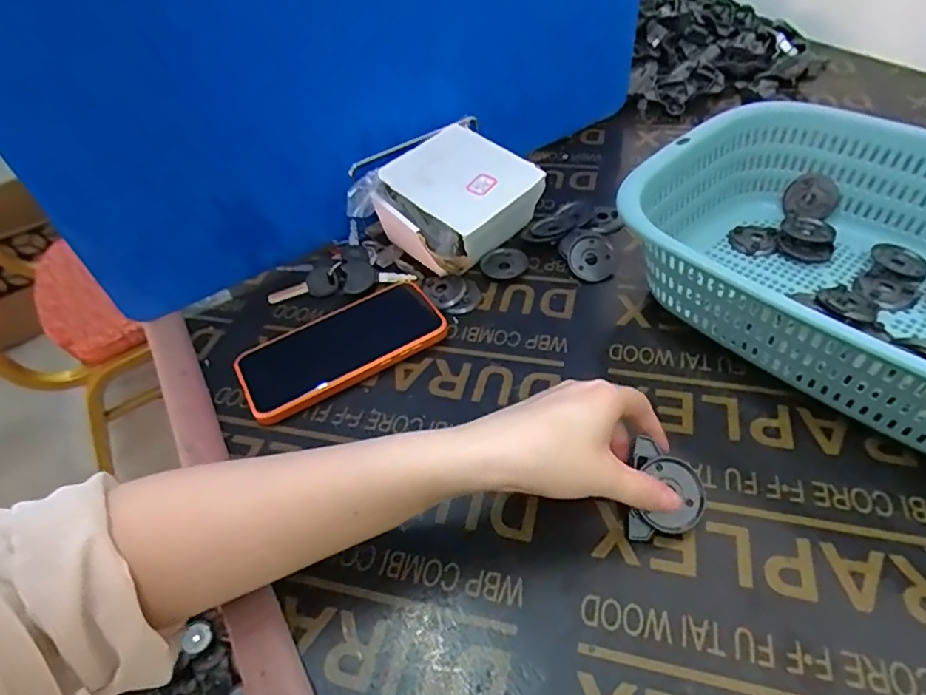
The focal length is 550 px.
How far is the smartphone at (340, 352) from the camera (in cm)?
45.2
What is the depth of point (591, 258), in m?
0.491
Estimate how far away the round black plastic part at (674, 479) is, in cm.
33.6
